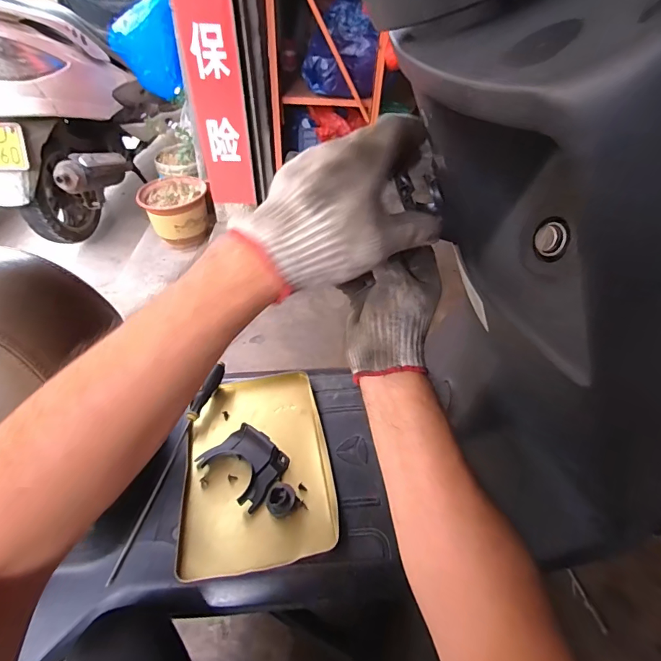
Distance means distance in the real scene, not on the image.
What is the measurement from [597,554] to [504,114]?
39.4 centimetres

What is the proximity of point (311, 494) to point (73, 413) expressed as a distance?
422 millimetres

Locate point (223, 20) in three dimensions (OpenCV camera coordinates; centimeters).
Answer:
(-35.3, -102.1, 132.6)

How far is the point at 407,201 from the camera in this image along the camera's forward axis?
1.005 ft

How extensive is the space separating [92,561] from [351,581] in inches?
13.28

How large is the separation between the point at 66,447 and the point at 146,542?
0.416 m

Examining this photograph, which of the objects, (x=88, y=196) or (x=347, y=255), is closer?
(x=347, y=255)

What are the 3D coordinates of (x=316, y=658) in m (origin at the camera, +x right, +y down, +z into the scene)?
(-0.027, 0.621, 0.762)

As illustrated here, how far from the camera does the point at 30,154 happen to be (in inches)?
63.25

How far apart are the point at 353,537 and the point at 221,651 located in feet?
1.652

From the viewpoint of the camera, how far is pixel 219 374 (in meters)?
0.697

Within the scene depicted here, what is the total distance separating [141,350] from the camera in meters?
0.230

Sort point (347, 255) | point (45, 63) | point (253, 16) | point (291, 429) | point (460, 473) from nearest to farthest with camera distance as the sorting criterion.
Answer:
1. point (347, 255)
2. point (460, 473)
3. point (291, 429)
4. point (253, 16)
5. point (45, 63)

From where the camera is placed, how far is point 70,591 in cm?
50.6

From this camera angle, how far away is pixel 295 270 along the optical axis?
0.784 ft

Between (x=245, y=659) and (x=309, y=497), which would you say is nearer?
(x=309, y=497)

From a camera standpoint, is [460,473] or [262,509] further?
[262,509]

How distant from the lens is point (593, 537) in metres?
0.358

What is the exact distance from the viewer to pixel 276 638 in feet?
2.634

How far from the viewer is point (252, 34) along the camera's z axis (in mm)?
1370

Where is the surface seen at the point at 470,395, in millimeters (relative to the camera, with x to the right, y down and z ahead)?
(164, 77, 472)

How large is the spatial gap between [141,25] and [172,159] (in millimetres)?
547

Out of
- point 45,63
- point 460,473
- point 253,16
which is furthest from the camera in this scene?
point 45,63
